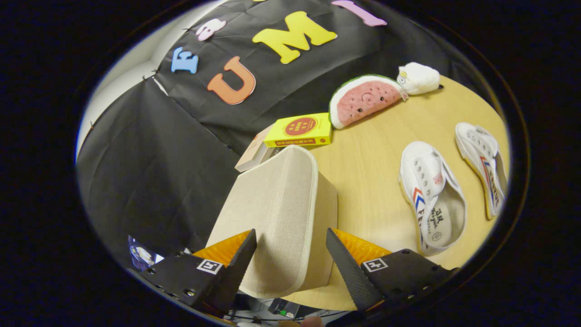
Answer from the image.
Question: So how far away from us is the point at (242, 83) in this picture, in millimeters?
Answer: I'd say 675 millimeters.

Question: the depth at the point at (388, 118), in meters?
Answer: Depth: 0.376 meters.

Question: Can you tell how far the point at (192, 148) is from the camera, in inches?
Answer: Approximately 32.4 inches.

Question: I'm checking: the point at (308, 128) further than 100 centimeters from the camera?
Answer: no

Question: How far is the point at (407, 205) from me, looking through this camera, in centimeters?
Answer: I'd estimate 18.8 centimeters.

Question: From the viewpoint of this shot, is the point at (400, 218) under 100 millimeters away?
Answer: no

